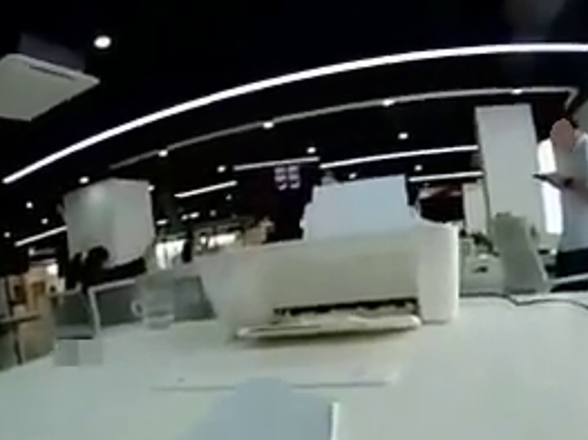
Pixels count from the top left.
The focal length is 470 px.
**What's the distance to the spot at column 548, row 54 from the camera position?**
4077 millimeters

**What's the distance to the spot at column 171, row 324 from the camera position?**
1099 millimeters

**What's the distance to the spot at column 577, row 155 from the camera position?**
2314 millimeters

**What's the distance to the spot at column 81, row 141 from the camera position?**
4703 millimeters

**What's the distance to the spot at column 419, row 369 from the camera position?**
431 millimeters

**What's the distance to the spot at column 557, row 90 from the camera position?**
4799 millimeters

